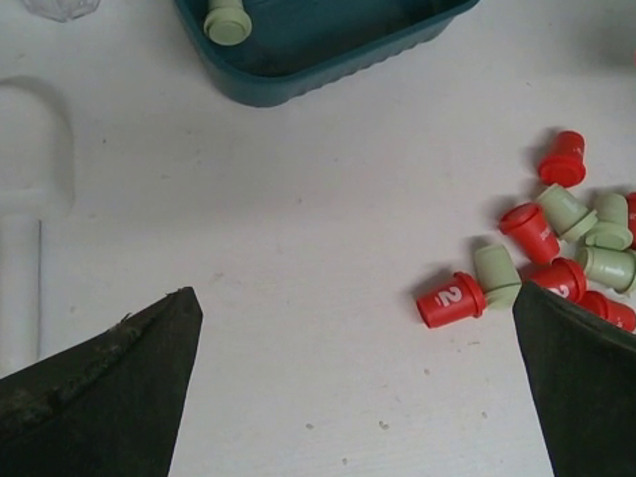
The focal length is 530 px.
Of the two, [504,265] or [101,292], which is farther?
[504,265]

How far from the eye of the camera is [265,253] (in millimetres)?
396

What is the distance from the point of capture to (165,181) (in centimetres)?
39.3

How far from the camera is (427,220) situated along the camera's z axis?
42.6 cm

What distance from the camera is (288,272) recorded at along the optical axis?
0.40m

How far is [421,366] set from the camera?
40.1cm

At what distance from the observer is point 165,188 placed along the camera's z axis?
392mm

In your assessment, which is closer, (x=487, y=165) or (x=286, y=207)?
(x=286, y=207)

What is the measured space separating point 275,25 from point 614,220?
32.0cm

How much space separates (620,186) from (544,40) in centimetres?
15.2

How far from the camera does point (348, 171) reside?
42.2cm

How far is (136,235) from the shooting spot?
381 mm

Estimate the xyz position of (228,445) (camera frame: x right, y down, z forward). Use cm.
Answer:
(-6.0, 13.9, 36.5)

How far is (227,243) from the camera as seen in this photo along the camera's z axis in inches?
15.46

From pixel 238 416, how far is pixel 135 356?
285 mm

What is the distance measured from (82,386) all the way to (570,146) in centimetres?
44.0

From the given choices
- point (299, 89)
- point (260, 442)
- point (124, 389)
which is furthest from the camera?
point (299, 89)

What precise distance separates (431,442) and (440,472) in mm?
21

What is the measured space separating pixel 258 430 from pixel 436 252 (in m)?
0.19

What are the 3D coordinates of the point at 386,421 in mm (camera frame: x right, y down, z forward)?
(49, 131, 388)

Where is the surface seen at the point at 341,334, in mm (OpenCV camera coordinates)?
(17, 70, 394)

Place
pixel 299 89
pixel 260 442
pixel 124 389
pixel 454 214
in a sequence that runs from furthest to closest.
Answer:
1. pixel 454 214
2. pixel 299 89
3. pixel 260 442
4. pixel 124 389

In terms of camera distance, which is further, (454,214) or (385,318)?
(454,214)
